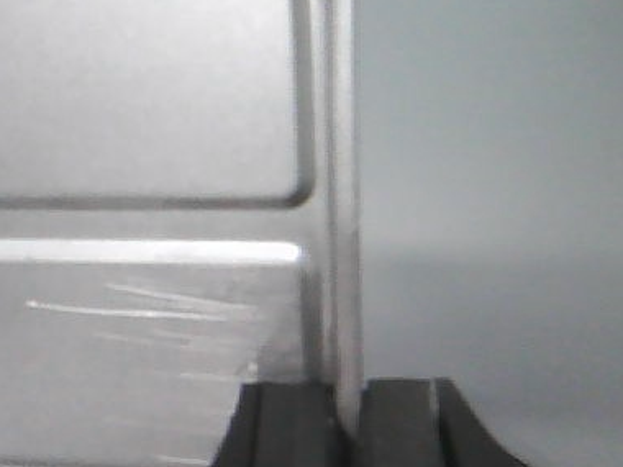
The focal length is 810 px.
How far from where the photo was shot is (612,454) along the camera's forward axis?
912mm

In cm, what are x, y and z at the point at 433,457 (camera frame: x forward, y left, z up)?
(9.5, -1.4, -2.6)

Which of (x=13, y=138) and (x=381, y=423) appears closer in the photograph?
(x=381, y=423)

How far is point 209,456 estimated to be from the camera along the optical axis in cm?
13.5

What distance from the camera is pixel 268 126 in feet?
0.378

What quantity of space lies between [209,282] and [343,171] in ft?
0.092

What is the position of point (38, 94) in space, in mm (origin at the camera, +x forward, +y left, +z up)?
(120, 40, 20)

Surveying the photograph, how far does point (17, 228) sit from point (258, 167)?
0.136 feet

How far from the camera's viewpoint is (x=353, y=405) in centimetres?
11.1

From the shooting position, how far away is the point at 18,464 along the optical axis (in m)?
0.147

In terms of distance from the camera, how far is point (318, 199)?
117 millimetres

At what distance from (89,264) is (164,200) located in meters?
0.017

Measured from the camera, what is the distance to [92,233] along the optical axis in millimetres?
127

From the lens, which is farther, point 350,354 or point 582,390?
point 582,390

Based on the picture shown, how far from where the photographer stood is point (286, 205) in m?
0.118

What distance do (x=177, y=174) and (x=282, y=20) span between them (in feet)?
0.089

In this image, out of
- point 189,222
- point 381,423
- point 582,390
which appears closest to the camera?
point 381,423

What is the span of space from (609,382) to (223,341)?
0.875 m

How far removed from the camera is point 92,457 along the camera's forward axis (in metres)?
0.143

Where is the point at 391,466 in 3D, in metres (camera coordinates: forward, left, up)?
(0.094, -0.009, -0.027)

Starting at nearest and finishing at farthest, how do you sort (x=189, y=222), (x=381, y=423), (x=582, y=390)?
(x=381, y=423), (x=189, y=222), (x=582, y=390)

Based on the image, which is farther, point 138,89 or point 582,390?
point 582,390

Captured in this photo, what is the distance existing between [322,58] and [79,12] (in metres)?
0.035
